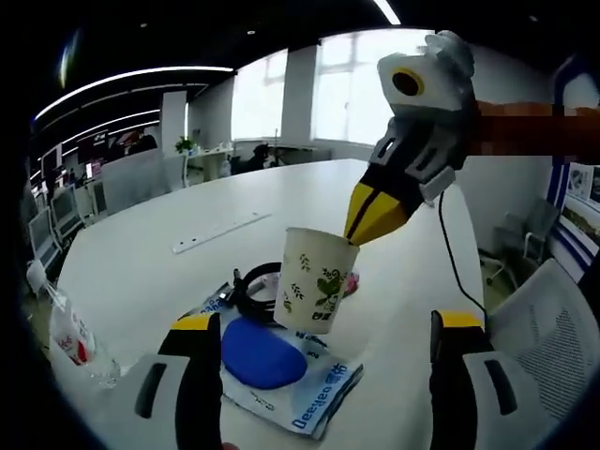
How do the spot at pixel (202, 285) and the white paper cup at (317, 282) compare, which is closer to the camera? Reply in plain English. The white paper cup at (317, 282) is closer.
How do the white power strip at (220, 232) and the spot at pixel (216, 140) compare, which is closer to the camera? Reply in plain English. The white power strip at (220, 232) is closer.
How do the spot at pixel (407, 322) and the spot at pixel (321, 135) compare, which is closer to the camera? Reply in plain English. The spot at pixel (407, 322) is closer.
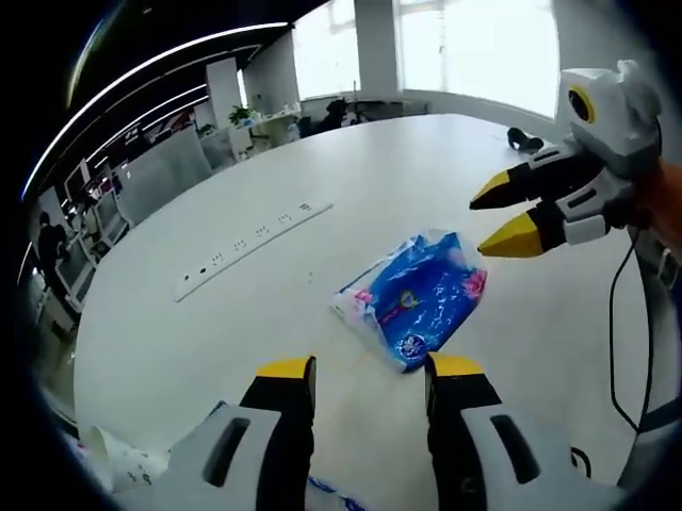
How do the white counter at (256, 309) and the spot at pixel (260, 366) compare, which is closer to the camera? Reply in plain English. The spot at pixel (260, 366) is closer.
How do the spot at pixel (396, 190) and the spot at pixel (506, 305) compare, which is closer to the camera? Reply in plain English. The spot at pixel (506, 305) is closer.
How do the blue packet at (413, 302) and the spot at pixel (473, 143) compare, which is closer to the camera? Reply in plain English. The blue packet at (413, 302) is closer.
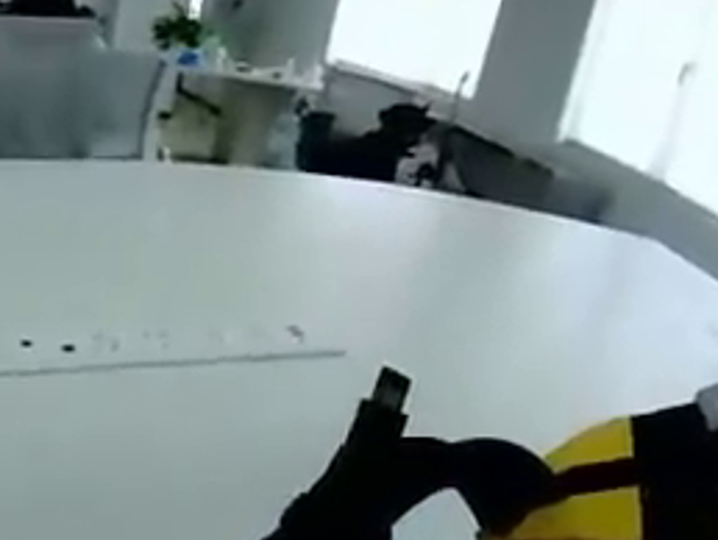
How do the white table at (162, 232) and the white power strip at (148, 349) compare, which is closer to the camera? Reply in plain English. The white power strip is closer.
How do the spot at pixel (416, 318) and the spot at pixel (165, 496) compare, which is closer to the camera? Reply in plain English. The spot at pixel (165, 496) is closer.
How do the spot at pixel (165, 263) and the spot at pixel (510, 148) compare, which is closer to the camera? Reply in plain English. The spot at pixel (165, 263) is closer.
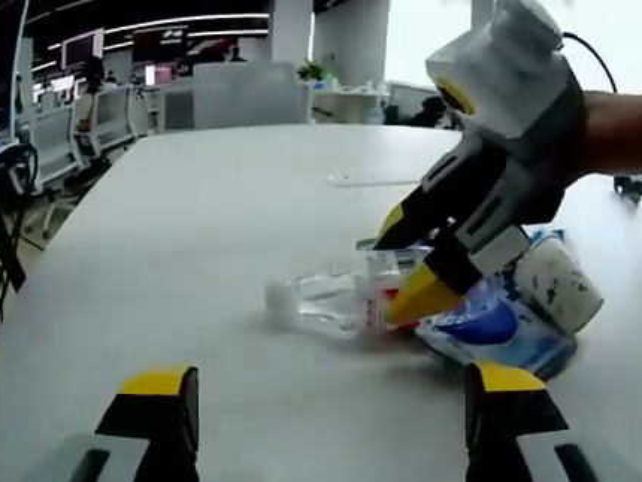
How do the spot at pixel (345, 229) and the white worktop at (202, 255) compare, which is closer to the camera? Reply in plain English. The white worktop at (202, 255) is closer.
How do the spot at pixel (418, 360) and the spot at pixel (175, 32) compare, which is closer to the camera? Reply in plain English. The spot at pixel (418, 360) is closer.
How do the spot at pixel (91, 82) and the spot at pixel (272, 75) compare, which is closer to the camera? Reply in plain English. The spot at pixel (272, 75) is closer.
